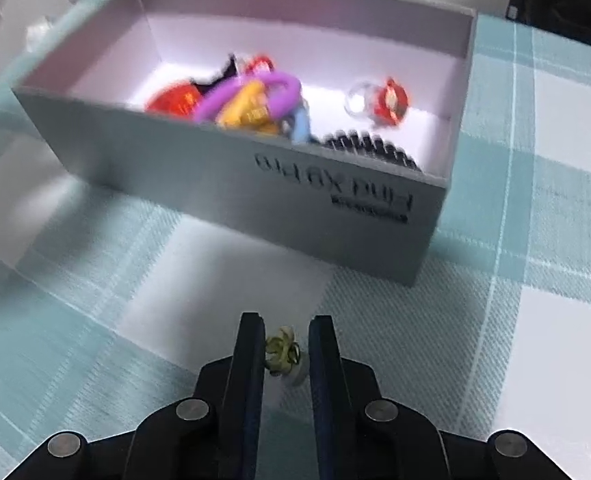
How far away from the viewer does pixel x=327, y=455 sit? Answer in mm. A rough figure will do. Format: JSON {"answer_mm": 70}
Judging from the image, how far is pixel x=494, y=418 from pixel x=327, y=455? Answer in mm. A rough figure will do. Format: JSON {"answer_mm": 87}
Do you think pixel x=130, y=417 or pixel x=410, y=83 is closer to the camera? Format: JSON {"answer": "pixel x=130, y=417"}
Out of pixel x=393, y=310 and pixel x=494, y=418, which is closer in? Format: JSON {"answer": "pixel x=494, y=418"}
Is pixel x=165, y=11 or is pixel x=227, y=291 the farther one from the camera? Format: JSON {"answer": "pixel x=165, y=11"}
